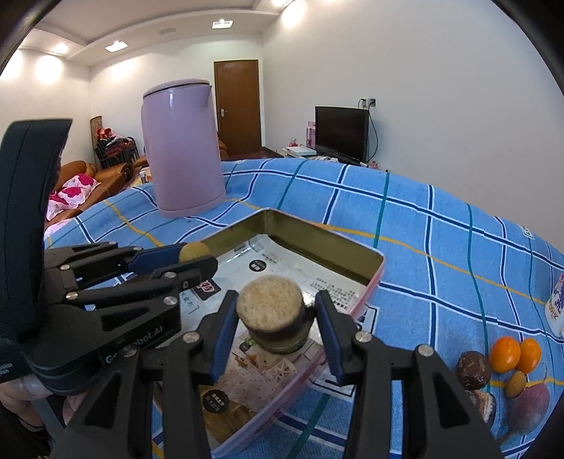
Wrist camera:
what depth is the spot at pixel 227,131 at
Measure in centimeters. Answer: 387.2cm
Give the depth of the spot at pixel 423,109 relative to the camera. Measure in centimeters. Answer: 97.7cm
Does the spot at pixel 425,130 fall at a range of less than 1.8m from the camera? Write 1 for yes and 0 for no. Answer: 1
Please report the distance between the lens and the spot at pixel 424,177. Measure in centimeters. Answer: 116.9cm
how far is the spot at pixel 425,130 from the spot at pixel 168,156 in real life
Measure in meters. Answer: 1.506m
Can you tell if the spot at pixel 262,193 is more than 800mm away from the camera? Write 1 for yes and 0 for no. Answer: 0
